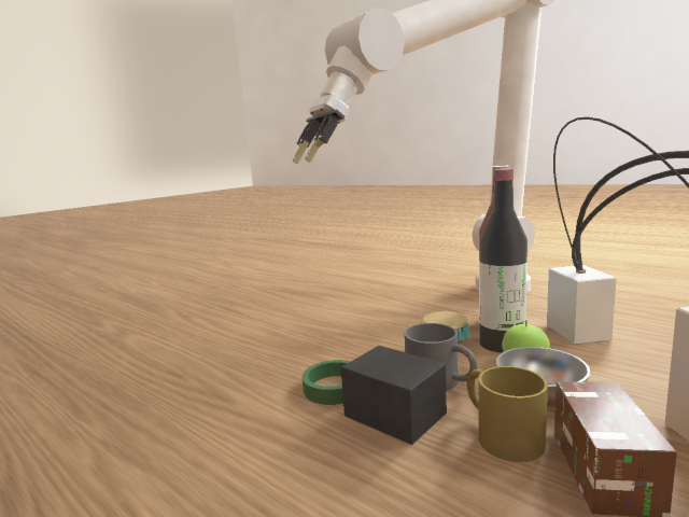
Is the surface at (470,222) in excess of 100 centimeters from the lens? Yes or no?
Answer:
yes
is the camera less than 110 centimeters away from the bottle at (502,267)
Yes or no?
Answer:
yes
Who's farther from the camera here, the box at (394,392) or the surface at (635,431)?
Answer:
the box at (394,392)
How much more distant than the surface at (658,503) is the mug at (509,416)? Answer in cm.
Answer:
roughly 8.0 centimeters
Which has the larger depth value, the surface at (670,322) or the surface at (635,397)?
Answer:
the surface at (670,322)
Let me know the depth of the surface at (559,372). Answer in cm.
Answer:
roughly 65.9 centimeters
